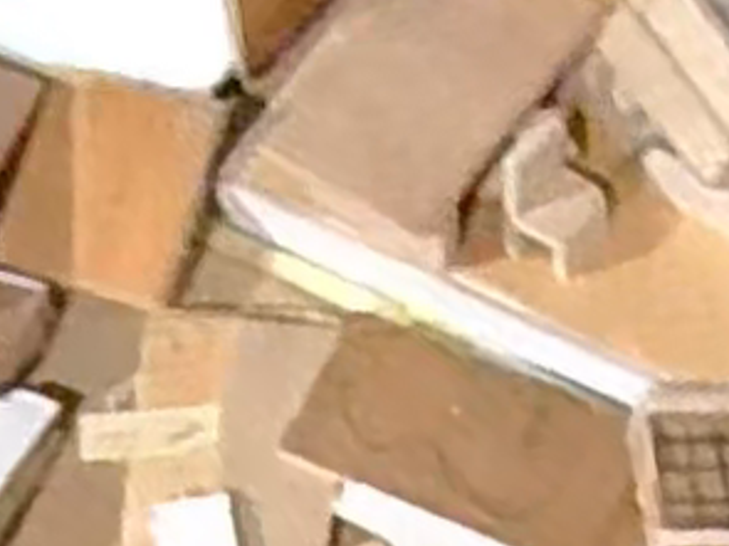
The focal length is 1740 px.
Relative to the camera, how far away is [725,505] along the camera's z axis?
0.45m

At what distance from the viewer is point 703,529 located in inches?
17.52

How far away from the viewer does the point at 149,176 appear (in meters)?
0.52

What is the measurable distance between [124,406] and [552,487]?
12.3cm

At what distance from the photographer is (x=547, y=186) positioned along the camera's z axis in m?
0.48

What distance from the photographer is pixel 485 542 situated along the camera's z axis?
461 mm

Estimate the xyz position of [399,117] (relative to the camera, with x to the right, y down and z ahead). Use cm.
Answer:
(1.0, -4.4, 48.8)

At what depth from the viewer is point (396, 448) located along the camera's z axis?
0.47m

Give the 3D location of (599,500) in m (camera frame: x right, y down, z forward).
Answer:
(0.063, 0.060, 0.464)

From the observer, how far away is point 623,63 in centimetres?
49.3

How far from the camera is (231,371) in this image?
49.1cm

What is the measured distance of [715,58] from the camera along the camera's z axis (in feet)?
1.52

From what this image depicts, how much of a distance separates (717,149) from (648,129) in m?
0.03

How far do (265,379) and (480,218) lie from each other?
3.06 inches

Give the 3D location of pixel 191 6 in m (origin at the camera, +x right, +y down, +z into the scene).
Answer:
(-0.056, -0.088, 0.571)
